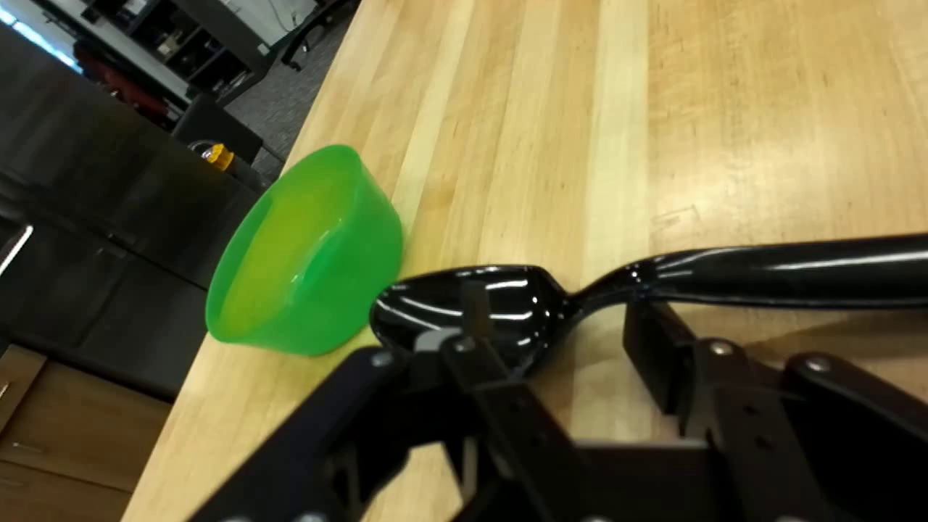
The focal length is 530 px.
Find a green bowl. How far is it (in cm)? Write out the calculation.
Location: (362, 254)
Opposite edges: (256, 346), (369, 173)
Size in pixels = sqrt((369 - 256)^2 + (346 - 173)^2) = 207 px
Real size: about 10.2 cm
Distance from the camera = focal length * real size / size in pixels = 530 * 10.2 / 207 = 26.1 cm
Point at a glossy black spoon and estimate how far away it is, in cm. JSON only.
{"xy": [783, 271], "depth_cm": 13.2}
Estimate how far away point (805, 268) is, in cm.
13.0
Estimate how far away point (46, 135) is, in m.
1.909
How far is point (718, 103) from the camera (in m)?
0.205
